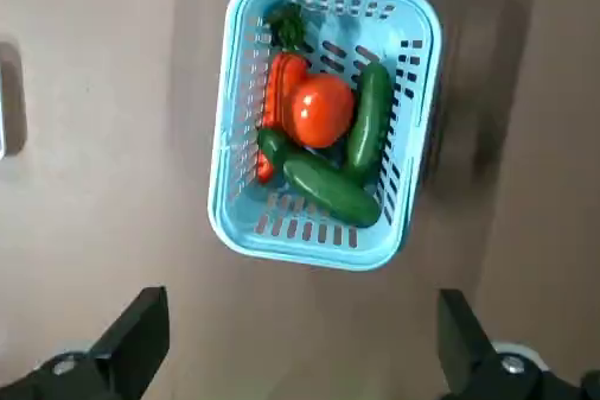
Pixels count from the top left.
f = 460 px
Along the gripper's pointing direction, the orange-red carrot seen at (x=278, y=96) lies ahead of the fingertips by 395 mm.
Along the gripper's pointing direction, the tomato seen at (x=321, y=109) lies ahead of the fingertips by 360 mm.
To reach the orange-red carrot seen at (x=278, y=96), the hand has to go left.
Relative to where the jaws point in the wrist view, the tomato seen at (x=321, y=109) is 38 mm up.
